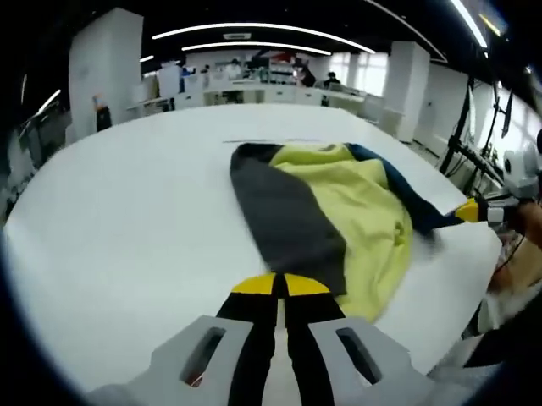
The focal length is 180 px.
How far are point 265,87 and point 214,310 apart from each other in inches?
95.82

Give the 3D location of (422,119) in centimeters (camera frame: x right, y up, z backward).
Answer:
(355.2, 198.3, -303.7)

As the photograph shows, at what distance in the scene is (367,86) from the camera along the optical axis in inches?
150.59

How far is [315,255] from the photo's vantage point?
182mm

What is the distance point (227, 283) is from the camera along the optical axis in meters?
0.170

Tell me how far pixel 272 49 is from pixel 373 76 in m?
3.138

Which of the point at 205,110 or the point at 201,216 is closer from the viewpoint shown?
the point at 201,216

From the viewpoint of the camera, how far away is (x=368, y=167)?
30.2 cm

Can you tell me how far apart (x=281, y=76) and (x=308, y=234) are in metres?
5.447

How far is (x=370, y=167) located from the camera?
0.300 m

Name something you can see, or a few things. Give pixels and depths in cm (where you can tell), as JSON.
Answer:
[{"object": "big white table", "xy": [118, 228]}, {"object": "grey sleeve", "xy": [284, 216], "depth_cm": 23.1}, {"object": "garment", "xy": [339, 211], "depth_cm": 25.9}]

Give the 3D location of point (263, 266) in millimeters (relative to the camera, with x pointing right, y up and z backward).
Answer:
(-16, -74, -189)

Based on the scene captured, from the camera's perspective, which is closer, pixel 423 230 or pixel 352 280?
pixel 352 280

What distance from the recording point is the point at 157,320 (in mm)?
120

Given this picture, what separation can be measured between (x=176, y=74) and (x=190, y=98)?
16.10 inches

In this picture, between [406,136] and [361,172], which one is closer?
[361,172]

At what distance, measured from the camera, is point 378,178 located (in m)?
0.292

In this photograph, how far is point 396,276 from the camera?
0.577 ft
